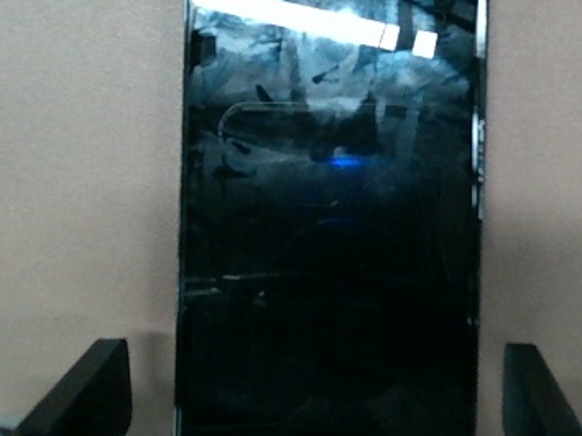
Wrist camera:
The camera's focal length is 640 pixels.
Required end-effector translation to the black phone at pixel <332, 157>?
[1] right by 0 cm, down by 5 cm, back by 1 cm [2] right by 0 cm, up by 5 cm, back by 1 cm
2
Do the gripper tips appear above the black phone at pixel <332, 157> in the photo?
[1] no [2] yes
1
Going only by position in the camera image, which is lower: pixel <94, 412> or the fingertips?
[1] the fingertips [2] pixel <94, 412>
2
